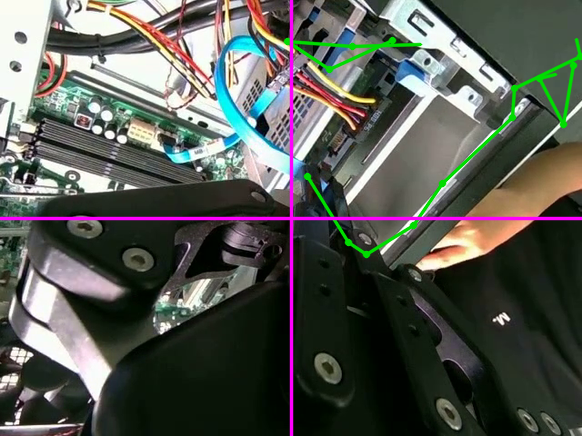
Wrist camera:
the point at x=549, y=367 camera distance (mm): 585
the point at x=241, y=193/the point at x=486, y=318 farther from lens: point at x=486, y=318
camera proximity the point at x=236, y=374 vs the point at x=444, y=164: point at x=236, y=374
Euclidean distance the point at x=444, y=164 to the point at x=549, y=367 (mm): 561
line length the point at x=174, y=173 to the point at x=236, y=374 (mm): 281
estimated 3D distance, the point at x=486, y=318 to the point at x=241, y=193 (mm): 695
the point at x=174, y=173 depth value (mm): 320
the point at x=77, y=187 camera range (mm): 314
